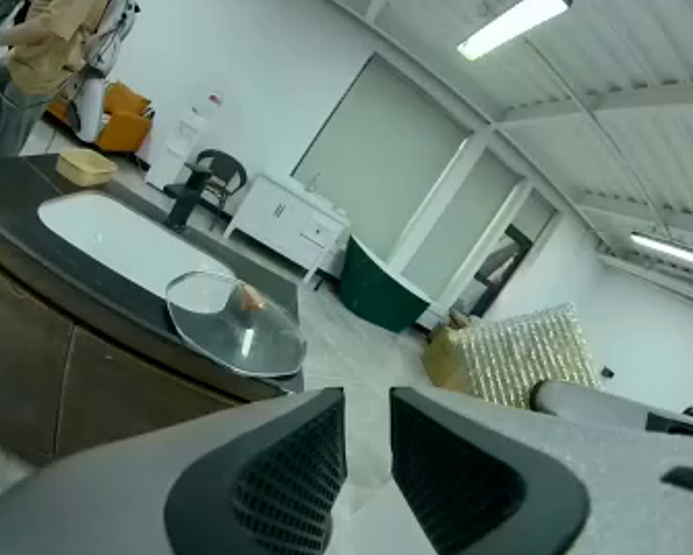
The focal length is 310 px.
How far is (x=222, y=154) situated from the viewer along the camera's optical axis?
3054mm

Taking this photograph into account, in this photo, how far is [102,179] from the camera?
2.329ft

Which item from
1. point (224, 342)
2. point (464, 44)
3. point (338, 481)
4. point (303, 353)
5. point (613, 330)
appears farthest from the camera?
point (613, 330)

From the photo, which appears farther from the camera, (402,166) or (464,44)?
(402,166)

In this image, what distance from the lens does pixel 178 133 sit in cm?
278.1

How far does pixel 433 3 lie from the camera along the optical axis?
2.096 m

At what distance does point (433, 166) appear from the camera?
3.662 metres

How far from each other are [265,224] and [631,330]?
520.9 centimetres

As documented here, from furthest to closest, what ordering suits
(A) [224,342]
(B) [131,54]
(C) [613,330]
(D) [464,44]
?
(C) [613,330], (B) [131,54], (D) [464,44], (A) [224,342]

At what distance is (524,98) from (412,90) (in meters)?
1.330

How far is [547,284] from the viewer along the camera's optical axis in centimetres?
410.9

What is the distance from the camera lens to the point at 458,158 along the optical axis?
3605 mm

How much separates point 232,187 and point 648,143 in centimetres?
406.8

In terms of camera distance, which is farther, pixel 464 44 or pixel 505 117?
pixel 505 117

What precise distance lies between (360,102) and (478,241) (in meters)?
2.376

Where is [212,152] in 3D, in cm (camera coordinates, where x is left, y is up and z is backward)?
(144.0, 128.6, -300.0)

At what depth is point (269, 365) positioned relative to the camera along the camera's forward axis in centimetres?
56.3

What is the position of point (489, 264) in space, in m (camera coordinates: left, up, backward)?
(-2.036, 0.162, -4.180)

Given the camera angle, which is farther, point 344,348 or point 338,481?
point 344,348

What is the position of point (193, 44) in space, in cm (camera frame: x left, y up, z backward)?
(173.8, 247.9, -268.1)

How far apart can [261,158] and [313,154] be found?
59.2 cm

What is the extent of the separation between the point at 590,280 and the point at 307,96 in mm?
5037

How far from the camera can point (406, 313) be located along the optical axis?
3490 millimetres
